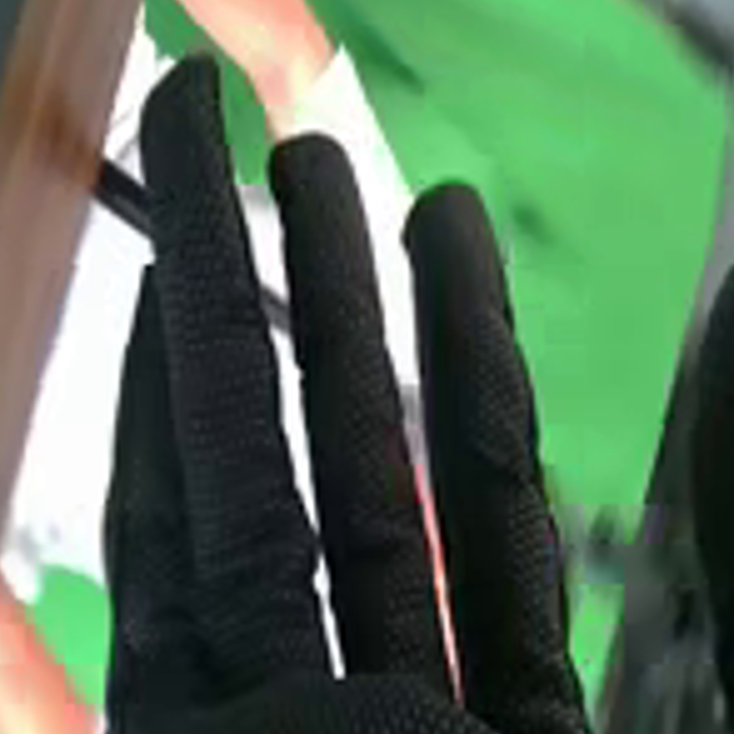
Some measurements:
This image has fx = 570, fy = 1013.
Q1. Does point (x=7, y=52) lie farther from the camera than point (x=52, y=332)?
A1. No.

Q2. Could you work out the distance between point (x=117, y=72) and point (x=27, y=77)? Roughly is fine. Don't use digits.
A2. Four inches.

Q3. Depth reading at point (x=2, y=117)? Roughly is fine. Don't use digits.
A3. Twelve inches.

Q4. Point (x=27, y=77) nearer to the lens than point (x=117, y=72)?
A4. Yes.

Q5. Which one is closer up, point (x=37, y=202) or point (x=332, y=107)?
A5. Point (x=37, y=202).

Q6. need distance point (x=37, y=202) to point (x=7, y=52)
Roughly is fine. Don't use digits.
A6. Three inches.

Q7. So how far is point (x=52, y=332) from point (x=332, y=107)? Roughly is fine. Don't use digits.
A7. Twelve inches.

